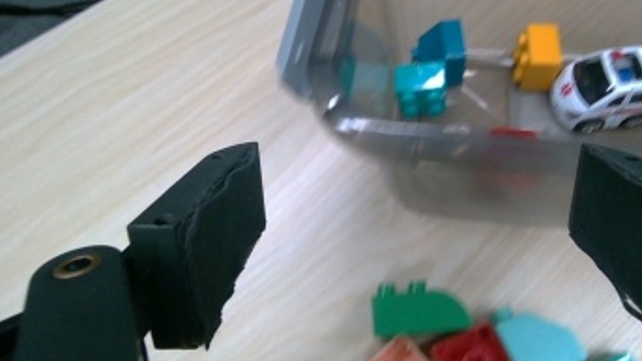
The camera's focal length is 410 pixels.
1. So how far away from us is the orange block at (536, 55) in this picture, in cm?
~25.4 cm.
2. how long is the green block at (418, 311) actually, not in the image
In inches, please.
~1.7 in.
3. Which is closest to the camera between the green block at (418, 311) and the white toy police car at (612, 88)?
The green block.
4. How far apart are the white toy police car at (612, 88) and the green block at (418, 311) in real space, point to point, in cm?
~16.5 cm.
